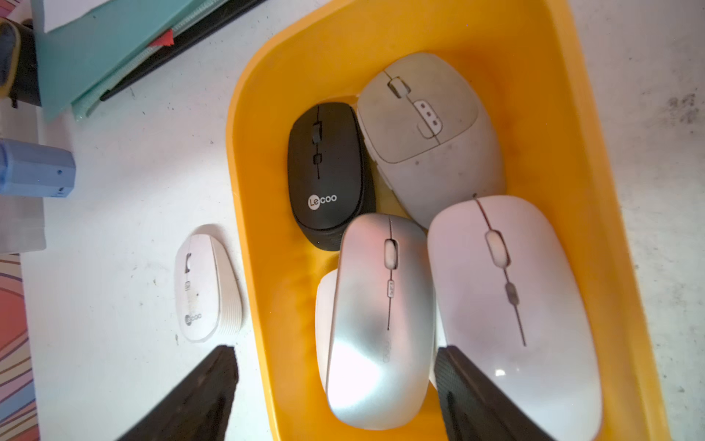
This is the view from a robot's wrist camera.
Prompt: What distance is the white mouse near 510,300 from the robot's fingertips?
A. 5.2 centimeters
B. 3.4 centimeters
C. 7.8 centimeters
D. 11.9 centimeters
Response: C

Prompt: how much do we shift the wrist sideways to center the fingers on the grey mouse near 380,355
A. 2.0 centimeters left
B. 2.0 centimeters right
Response: B

Prompt: Would you say the storage box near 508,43 is left or right of the gripper?
A. left
B. right
Response: B

Prompt: Looking at the wrist camera feed, what's the up/down separation between the storage box and the gripper's pointing line?
A. 10.6 centimeters down
B. 10.6 centimeters up
Response: B

Prompt: In the direction the fingers point, how far is the grey mouse near 380,355 ahead of the jaws?
A. 5.1 centimeters
B. 20.1 centimeters
C. 2.6 centimeters
D. 10.2 centimeters
Response: C

Prompt: What's the remaining forward stroke to the storage box?
A. 8.5 centimeters
B. 5.2 centimeters
Response: A

